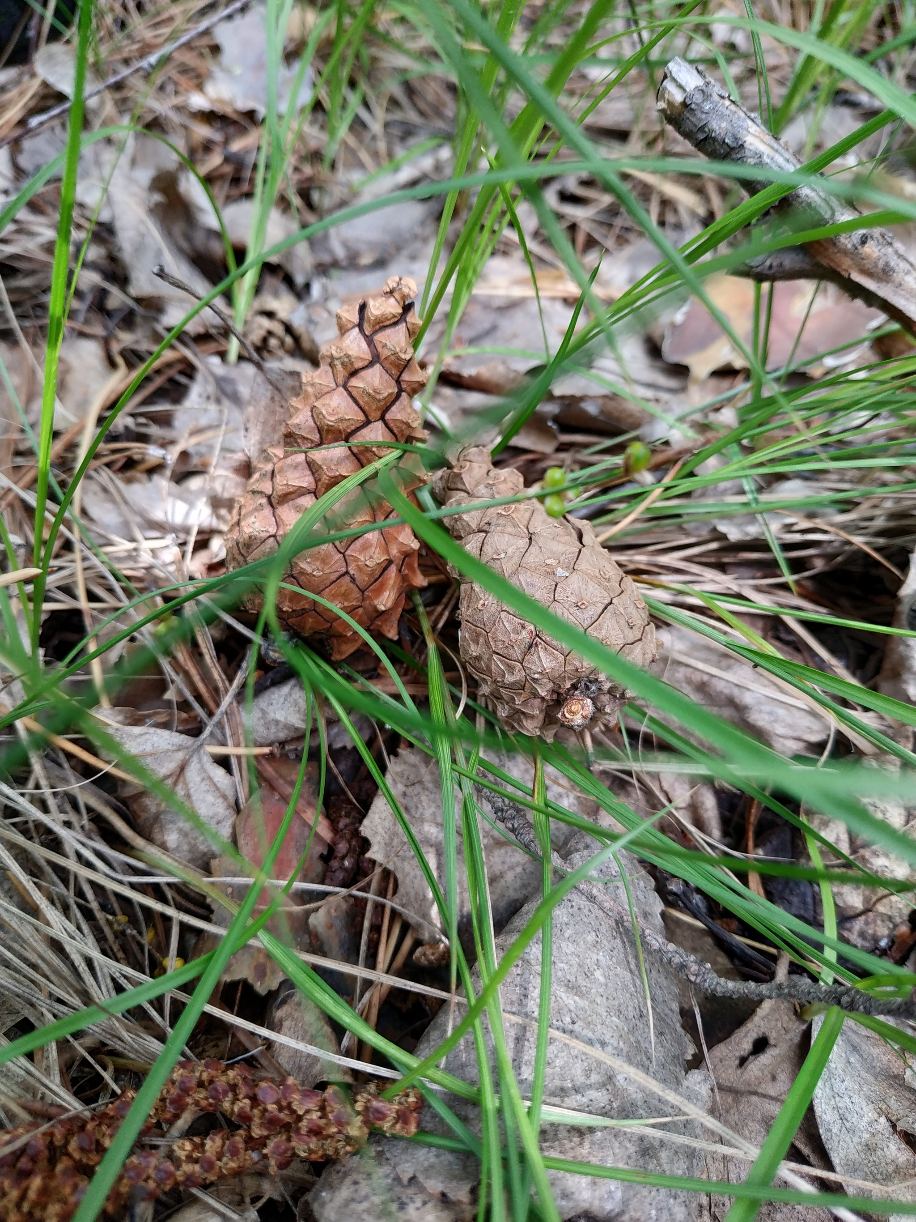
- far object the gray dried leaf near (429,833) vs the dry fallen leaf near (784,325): the dry fallen leaf
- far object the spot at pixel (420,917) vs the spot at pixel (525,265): the spot at pixel (525,265)
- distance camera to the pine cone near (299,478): 0.12 m
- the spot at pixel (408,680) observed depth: 0.14 m
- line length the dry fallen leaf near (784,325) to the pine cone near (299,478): 0.12 m
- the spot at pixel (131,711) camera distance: 0.13 m
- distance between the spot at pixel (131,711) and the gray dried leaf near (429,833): 0.05 m
